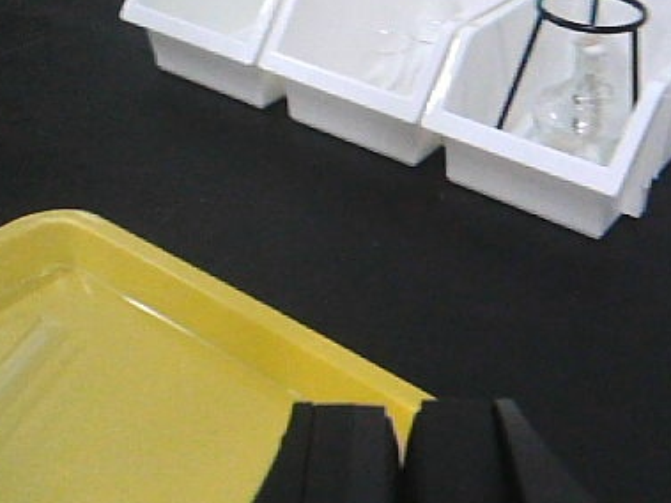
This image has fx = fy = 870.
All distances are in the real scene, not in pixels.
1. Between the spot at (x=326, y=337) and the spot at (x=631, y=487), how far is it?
Straight line: 7.6 in.
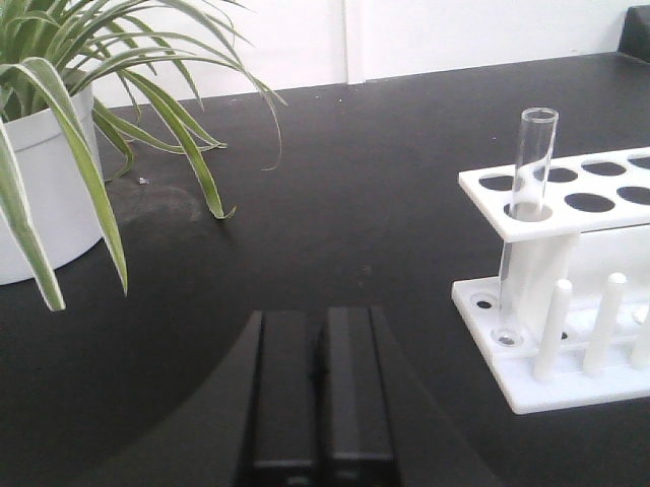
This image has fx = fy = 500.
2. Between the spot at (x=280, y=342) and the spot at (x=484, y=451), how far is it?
Straight line: 7.6 in.
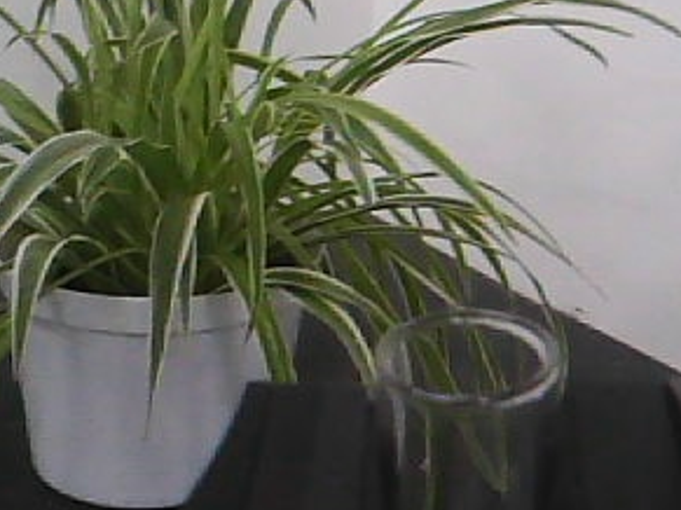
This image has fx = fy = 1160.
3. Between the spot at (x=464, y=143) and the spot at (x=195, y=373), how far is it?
Straight line: 19.2 in.
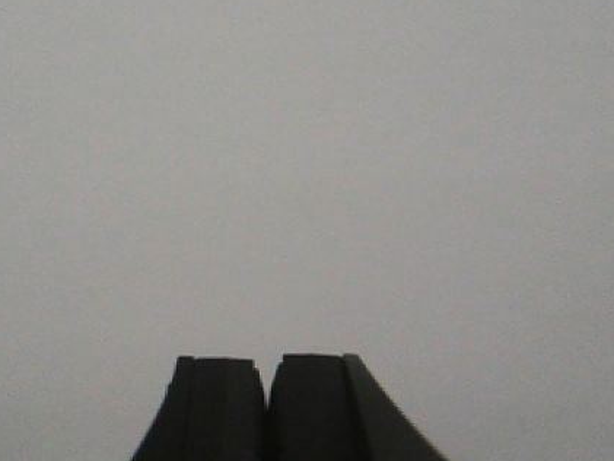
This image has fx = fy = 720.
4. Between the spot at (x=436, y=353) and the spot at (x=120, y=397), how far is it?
Straight line: 14.0 in.
